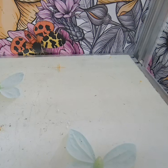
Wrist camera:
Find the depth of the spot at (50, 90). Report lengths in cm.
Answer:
Roughly 30.3 centimetres.
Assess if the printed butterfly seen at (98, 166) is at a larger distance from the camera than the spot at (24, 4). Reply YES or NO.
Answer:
NO
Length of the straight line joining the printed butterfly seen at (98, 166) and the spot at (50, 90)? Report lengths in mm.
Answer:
approx 164 millimetres
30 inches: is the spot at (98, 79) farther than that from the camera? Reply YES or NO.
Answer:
NO
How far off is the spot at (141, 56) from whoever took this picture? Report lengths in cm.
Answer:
It's 48.3 centimetres away.
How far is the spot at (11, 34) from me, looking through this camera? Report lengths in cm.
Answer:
Maybe 39.0 centimetres.
